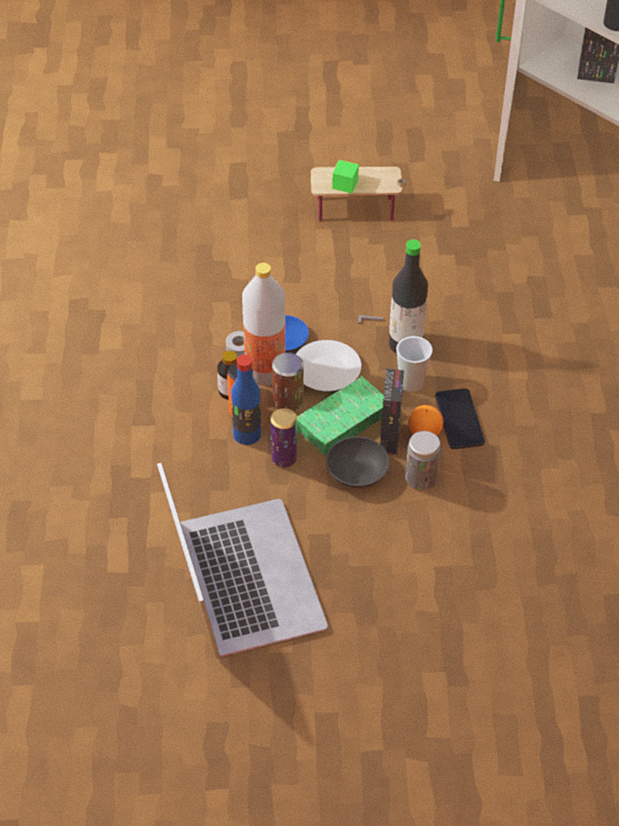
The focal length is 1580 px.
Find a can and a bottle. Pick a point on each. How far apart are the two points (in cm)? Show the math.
Can: at (288, 381), depth ≈ 330.5 cm
Bottle: at (263, 323), depth ≈ 328.3 cm
Offset in the image plane ≈ 13.1 cm
Depth offset = 330.5 - 328.3 = 2.2 cm
Distance = sqrt(offset in the image plane^2 + depth offset^2) = sqrt(13.1^2 + 2.2^2) = 13.3 cm
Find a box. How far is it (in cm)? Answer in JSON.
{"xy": [392, 410], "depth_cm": 320.3}
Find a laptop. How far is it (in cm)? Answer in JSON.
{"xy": [249, 577], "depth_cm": 309.0}
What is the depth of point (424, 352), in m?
3.396
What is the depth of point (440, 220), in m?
3.776
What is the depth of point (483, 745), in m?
2.870
